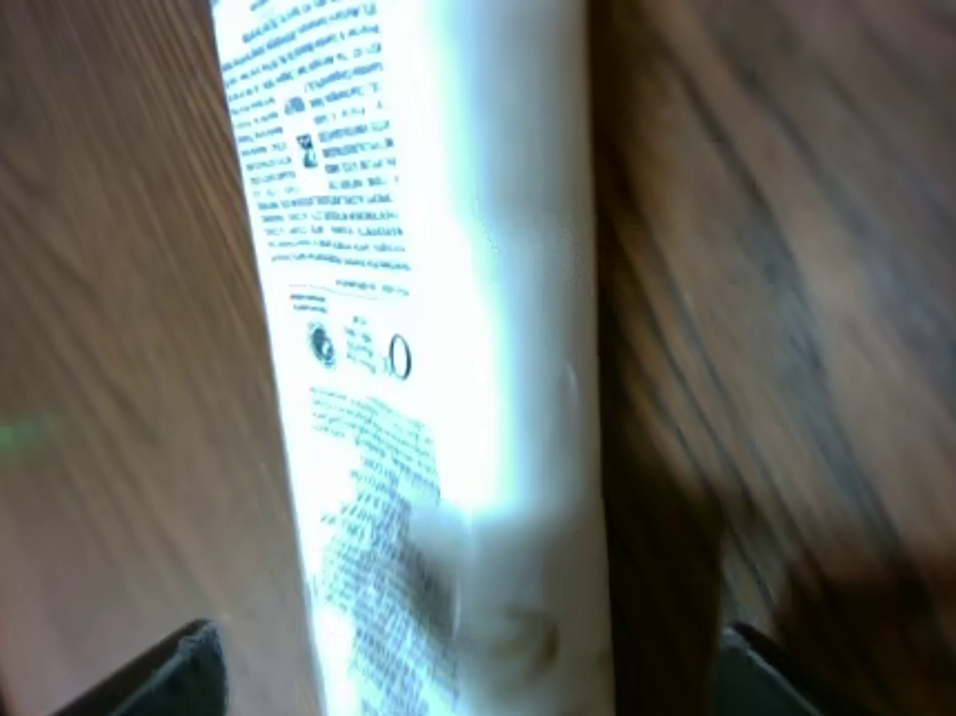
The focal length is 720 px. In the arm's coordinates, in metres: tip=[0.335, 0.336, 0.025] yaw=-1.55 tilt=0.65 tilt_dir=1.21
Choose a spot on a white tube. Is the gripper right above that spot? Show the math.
White tube: at (410, 114)
Where the gripper would land: (463, 662)
Offset right in the image ≈ -0.005 m
Offset up in the image ≈ 0.068 m
Image right, in the arm's axes = (cos(yaw), sin(yaw)) = (cos(-1.55), sin(-1.55)) = (0.021, -1.000)
Image up, in the arm's axes = (-sin(yaw), cos(yaw)) = (1.000, 0.021)
Move = offset right × image right + offset up × image up = -0.005 × (0.021, -1.000) + 0.068 × (1.000, 0.021) = (0.068, 0.006) m
Goal = tip + move = (0.335, 0.336) + (0.068, 0.006) = (0.403, 0.342) m
Length of the move = √(0.068² + 0.006²) = 0.068 m
Lined up (within 0.02 m)? 0.068 ≥ 0.02, so no
